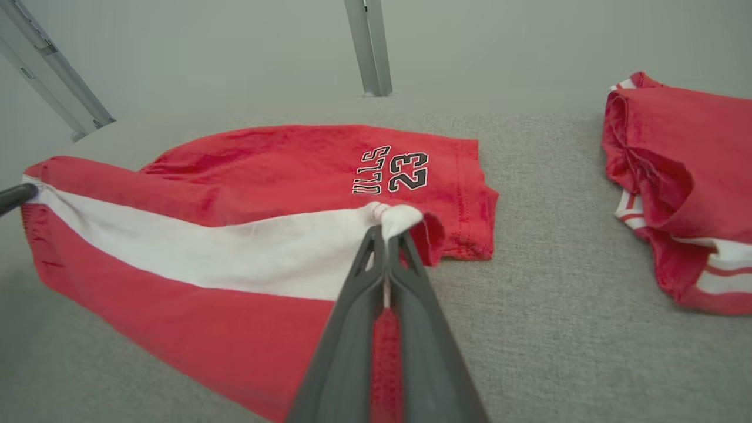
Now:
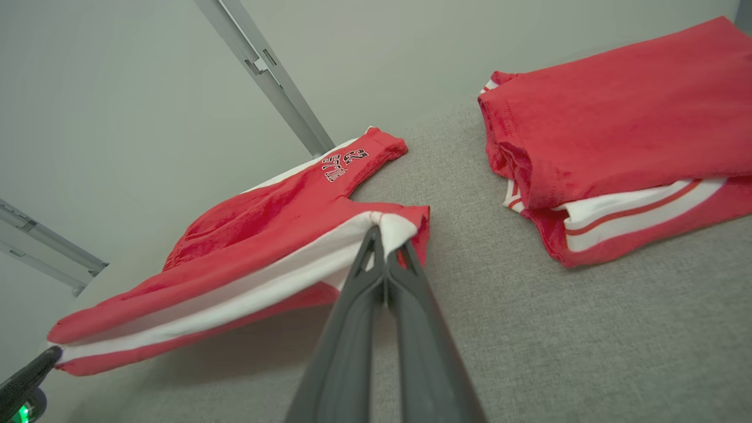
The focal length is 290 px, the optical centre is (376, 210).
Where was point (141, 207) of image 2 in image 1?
[169, 75]
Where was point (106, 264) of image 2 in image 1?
[112, 120]
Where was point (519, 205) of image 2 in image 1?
[637, 221]
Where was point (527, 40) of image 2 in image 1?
[638, 60]
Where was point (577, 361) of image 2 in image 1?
[667, 403]
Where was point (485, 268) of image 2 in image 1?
[580, 272]
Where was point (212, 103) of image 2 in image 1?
out of view
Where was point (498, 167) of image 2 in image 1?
[615, 172]
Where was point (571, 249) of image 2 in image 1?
[699, 287]
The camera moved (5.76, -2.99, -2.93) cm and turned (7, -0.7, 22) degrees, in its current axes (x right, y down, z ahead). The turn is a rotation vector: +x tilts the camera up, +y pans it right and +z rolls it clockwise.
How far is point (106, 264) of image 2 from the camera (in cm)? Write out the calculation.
Same point in image 1: (112, 120)
Lens distortion: too large to triangulate
Depth by eye ~ 109.7 cm
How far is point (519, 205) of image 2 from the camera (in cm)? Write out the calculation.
Same point in image 1: (637, 221)
Lens distortion: small
With the camera's turn undone = (637, 221) rotated by (-7, 0.7, -22) degrees = (633, 156)
Disparity in x = 633 - 519 = 114 px
Pixels from centre = 633 - 376 = 257 px
Depth = (focal length * move right - pixels from centre * move ahead) / disparity = (290 * 5.76 - 257 * (-2.93)) / 114 = (1670.4 - (-753.01)) / 114 = 2423.41 / 114 = 21.3 cm
